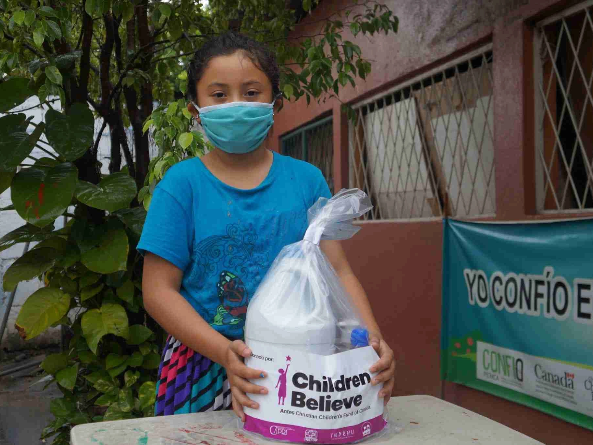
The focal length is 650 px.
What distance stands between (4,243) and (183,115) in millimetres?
1122

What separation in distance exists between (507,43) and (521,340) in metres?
1.66

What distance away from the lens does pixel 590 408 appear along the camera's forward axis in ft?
9.20

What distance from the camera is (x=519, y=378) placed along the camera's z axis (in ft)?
10.9

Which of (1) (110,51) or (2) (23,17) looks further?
(1) (110,51)

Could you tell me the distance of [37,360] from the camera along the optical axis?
23.3 ft

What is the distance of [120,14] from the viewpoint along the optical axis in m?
3.30

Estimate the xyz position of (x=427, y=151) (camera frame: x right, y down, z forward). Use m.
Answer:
(0.96, -0.52, 4.72)

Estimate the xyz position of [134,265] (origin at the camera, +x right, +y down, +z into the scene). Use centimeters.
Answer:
(-80, 21, 321)

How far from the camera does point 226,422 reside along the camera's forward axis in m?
1.23

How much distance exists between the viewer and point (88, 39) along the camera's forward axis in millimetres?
3181

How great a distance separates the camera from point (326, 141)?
21.8 ft

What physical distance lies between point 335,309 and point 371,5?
15.5 feet

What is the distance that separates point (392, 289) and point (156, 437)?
155 inches

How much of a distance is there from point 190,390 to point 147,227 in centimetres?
39

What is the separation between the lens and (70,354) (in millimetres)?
3195

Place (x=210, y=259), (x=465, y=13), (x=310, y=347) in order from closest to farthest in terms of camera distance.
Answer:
1. (x=310, y=347)
2. (x=210, y=259)
3. (x=465, y=13)

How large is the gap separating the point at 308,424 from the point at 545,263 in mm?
2366

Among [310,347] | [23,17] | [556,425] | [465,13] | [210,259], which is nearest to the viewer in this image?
[310,347]

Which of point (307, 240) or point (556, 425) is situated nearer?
point (307, 240)

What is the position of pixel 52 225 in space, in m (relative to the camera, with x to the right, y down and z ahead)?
(-1.11, 0.01, 2.98)

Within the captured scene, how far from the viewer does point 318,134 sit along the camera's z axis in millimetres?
6903

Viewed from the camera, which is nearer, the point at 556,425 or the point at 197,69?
the point at 197,69
